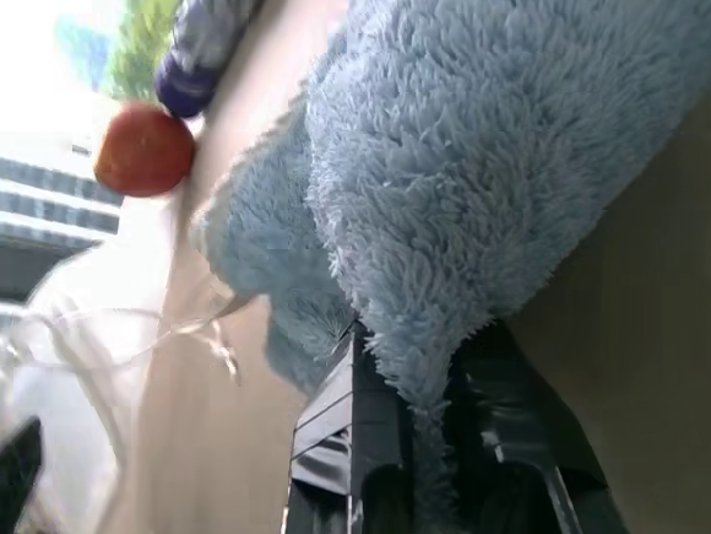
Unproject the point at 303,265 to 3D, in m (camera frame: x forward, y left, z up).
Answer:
(0.112, 0.012, 0.000)

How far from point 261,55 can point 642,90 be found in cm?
32.3

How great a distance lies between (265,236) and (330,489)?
0.245 ft

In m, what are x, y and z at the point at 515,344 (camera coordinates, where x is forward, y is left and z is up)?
(0.065, -0.022, -0.010)

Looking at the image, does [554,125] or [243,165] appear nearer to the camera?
[554,125]

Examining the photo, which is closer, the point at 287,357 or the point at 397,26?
the point at 397,26

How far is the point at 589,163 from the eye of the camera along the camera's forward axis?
0.065 m

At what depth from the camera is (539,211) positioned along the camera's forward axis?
6.5 cm

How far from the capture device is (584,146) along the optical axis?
6.4cm

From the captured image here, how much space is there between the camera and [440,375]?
0.062 meters

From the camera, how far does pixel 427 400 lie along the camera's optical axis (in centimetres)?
6.2

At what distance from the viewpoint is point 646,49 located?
6.3 centimetres

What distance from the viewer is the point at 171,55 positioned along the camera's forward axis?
0.400m

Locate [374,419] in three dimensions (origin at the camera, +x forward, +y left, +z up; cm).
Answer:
(5.8, -0.2, -1.8)

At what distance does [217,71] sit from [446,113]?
0.395 metres

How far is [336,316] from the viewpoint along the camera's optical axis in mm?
110

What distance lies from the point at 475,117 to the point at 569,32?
0.055 feet

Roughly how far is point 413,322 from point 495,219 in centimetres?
1.7

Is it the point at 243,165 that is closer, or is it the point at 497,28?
the point at 497,28

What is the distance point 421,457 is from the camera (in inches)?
2.45

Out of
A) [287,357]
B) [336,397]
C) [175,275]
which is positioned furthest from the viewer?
[175,275]

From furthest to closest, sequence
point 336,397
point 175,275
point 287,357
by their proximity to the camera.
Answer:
point 175,275, point 287,357, point 336,397
